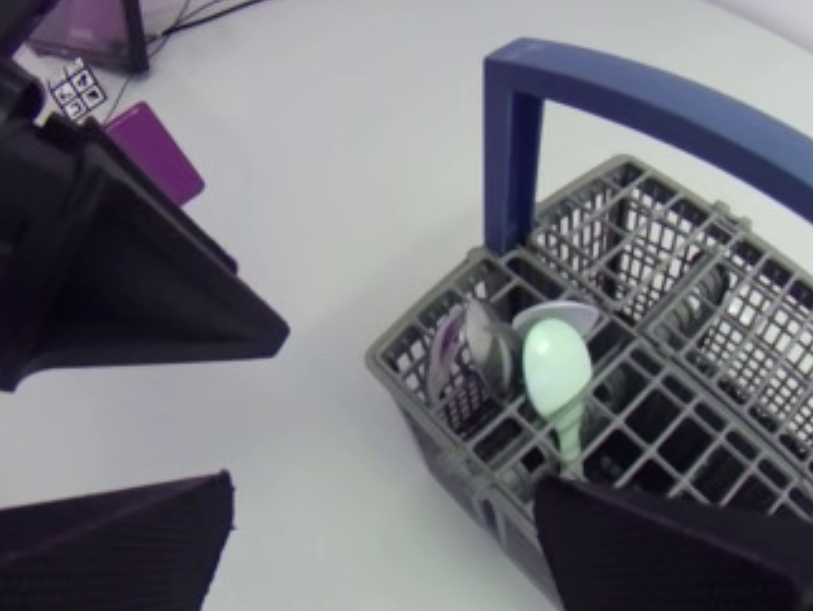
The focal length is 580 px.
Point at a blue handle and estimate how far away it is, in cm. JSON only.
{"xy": [541, 69], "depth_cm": 12.8}
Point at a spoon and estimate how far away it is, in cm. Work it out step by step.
Position in the image: (556, 359)
Endpoints: (557, 319), (557, 433)
Apparent size = 433 - 319 = 114 px
Real size: about 3.6 cm
Distance from the camera = focal length * real size / apparent size = 580 * 3.6 / 114 = 18.3 cm
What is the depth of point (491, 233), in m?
0.21
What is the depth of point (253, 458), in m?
0.33
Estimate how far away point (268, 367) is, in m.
0.36
